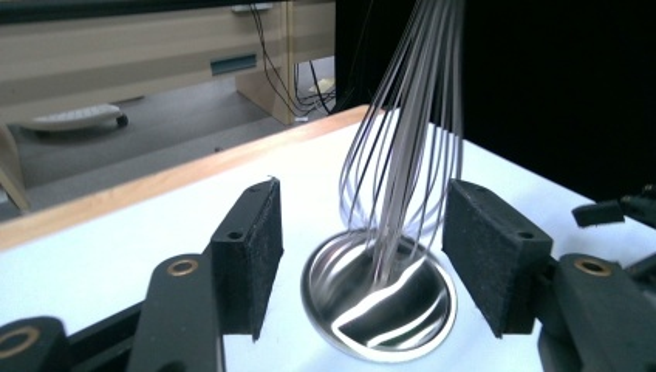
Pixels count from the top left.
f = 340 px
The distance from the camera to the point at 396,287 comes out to 0.31 meters.
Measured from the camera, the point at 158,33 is 1.23 meters away.
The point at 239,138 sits 1.71 meters from the camera.
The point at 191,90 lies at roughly 2.13 meters from the camera.
